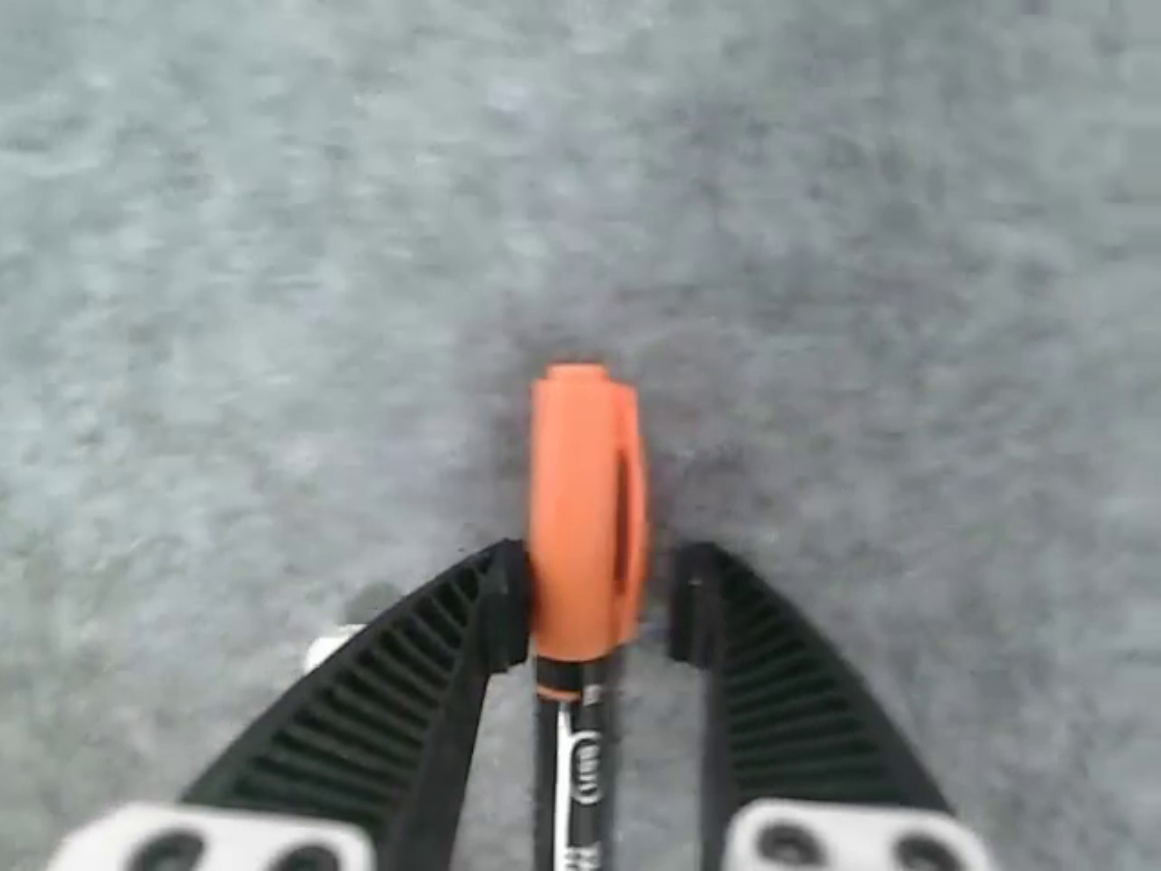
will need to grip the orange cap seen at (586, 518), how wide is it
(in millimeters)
The orange cap seen at (586, 518): about 17 millimeters.
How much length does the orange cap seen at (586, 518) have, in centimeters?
It measures roughly 4.1 centimeters.
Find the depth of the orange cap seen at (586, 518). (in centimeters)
About 11.3 centimeters from the camera.
